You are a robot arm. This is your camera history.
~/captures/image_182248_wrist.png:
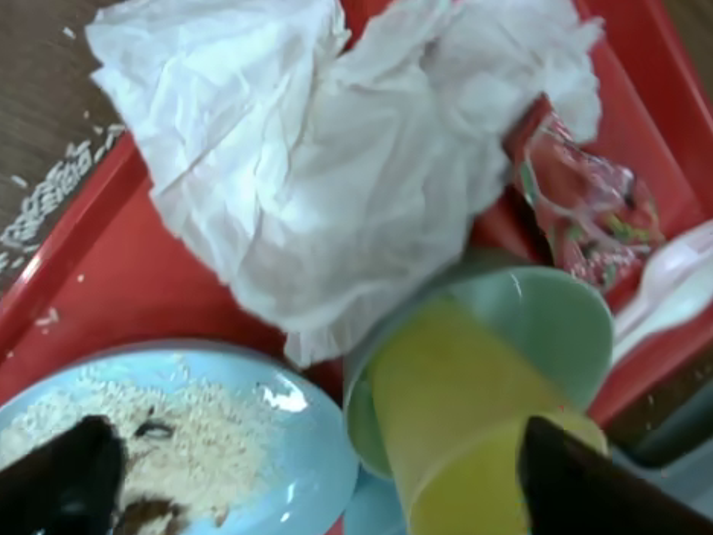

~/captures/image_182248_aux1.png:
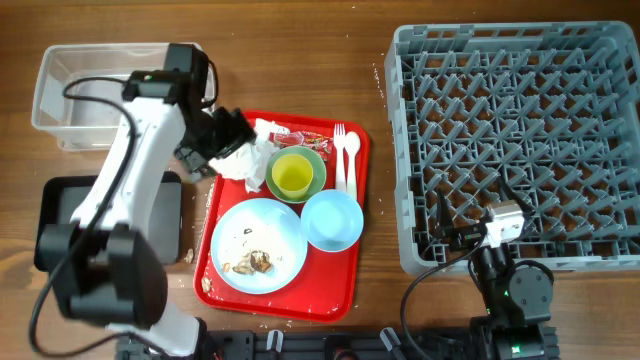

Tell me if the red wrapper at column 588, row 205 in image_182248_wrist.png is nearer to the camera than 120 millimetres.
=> No.
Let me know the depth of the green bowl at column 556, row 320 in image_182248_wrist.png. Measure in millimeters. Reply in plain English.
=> Depth: 226 millimetres.
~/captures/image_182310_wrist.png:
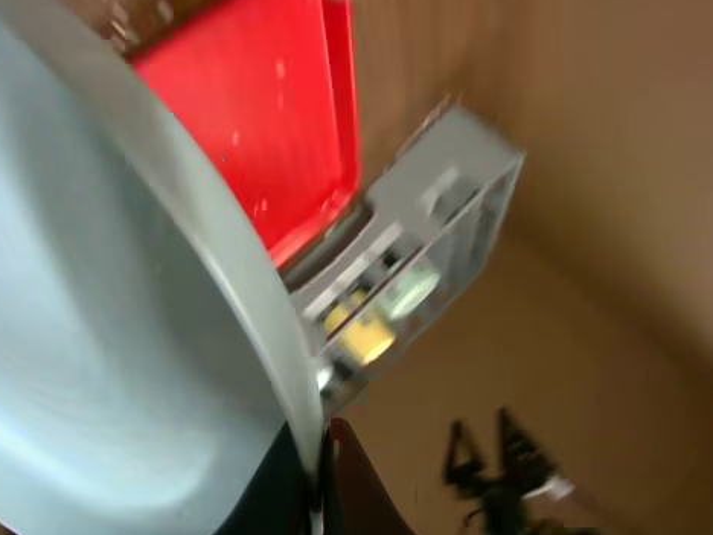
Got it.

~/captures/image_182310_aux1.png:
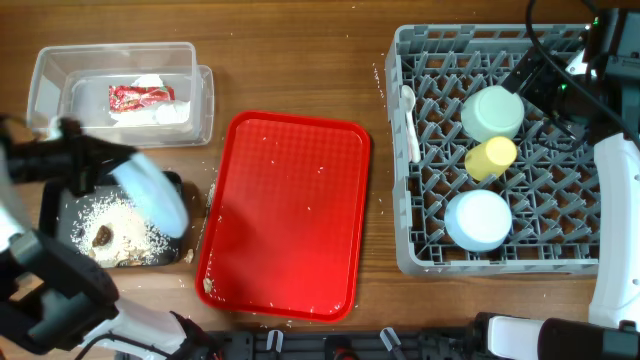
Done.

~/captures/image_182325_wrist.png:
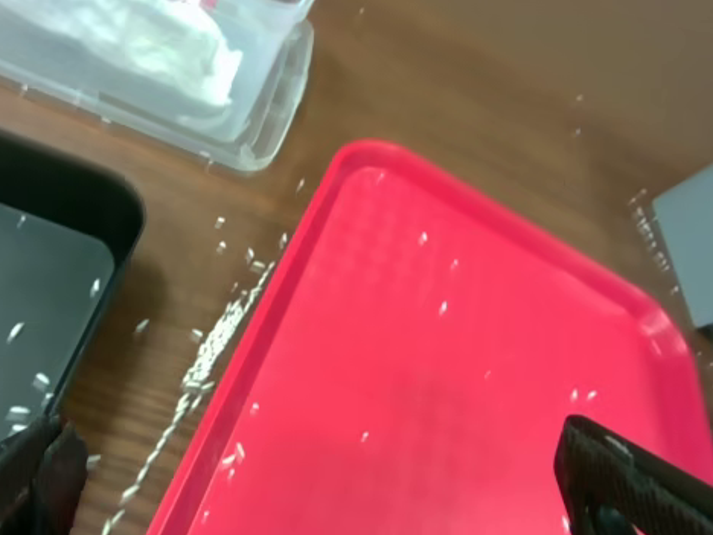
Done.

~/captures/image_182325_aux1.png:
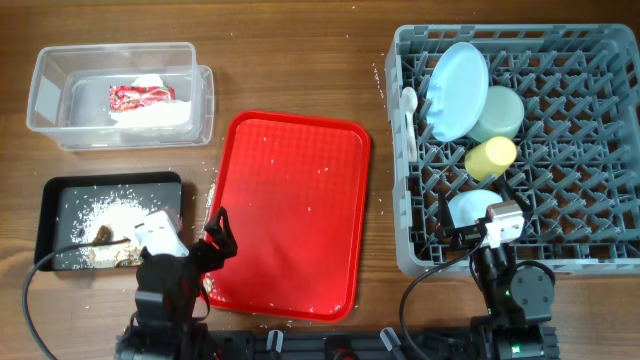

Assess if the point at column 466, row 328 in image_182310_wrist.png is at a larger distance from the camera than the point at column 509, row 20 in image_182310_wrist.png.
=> Yes.
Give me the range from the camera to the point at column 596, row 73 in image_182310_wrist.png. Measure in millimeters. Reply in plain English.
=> Depth: 600 millimetres.
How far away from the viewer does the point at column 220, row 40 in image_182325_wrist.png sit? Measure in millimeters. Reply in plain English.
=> That's 232 millimetres.
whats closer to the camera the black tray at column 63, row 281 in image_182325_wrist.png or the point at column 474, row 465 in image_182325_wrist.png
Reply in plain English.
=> The black tray at column 63, row 281 in image_182325_wrist.png is closer.
